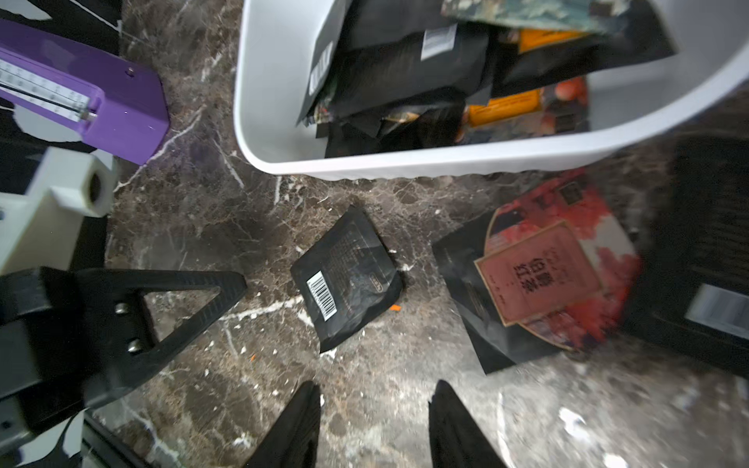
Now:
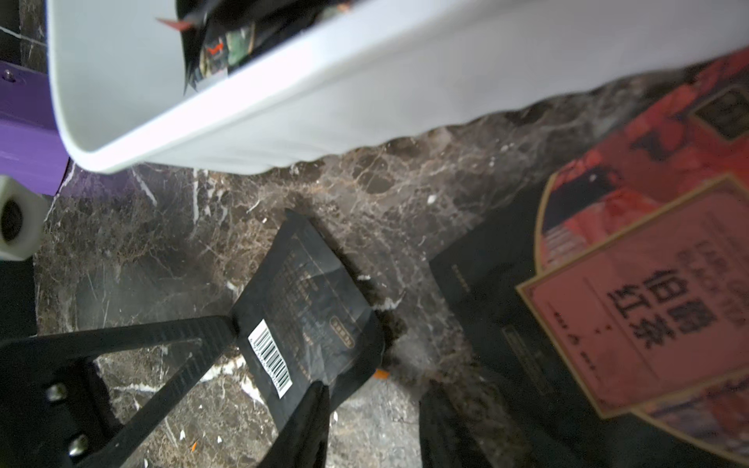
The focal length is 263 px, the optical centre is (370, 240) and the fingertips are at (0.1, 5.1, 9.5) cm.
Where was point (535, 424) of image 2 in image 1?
[475, 331]
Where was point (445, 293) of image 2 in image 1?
[438, 263]
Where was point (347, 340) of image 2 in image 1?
[378, 287]
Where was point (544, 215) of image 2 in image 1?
[491, 227]
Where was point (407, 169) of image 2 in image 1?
[426, 192]
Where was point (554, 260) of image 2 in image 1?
[493, 249]
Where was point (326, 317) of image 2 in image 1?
[367, 272]
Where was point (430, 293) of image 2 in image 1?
[430, 263]
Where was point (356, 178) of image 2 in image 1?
[395, 193]
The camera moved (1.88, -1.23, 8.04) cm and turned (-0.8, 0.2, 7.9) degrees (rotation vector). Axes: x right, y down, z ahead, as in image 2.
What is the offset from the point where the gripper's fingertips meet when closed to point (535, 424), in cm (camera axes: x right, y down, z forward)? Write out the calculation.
In image 1: (475, 331)
Lens distortion: small
Without the rotation = (475, 331) rotated by (0.8, -0.2, -7.9) degrees = (485, 312)
Disparity in y = 312 - 424 = -112 px
Pixels from centre = 312 - 240 = 72 px
Depth = (focal length * move down - pixels from centre * move ahead) / disparity = (263 * (-1.23) - 72 * 8.04) / (-112) = (-323.49 - 578.88) / (-112) = -902.37 / (-112) = 8.1 cm
Right of the camera ≈ 5.1 cm
Down from the camera ≈ 5.3 cm
Offset = (right, down, depth) - fingertips = (5.1, 5.3, 8.1) - (0.1, 5.1, 9.5) = (5.0, 0.2, -1.4) cm
Would closing now pinch that exact spot? no
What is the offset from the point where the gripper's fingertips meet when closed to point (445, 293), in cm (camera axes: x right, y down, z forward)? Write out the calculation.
In image 1: (438, 263)
Lens distortion: small
Without the rotation = (438, 263) rotated by (0.8, -0.2, -7.9) degrees = (439, 250)
Disparity in y = 250 - 293 = -43 px
Pixels from centre = 250 - 240 = 10 px
Depth = (focal length * move down - pixels from centre * move ahead) / disparity = (263 * (-1.23) - 10 * 8.04) / (-43) = (-323.49 - 80.4) / (-43) = -403.89 / (-43) = 9.4 cm
Right of the camera = (x - centre x) * depth / focal length = (445 - 370) * 9.4 / 263 = 2.7 cm
Down from the camera = (y - centre y) * depth / focal length = (293 - 240) * 9.4 / 263 = 1.9 cm
Offset = (right, down, depth) - fingertips = (2.7, 1.9, 9.4) - (0.1, 5.1, 9.5) = (2.6, -3.2, -0.1) cm
Would closing now pinch that exact spot? no
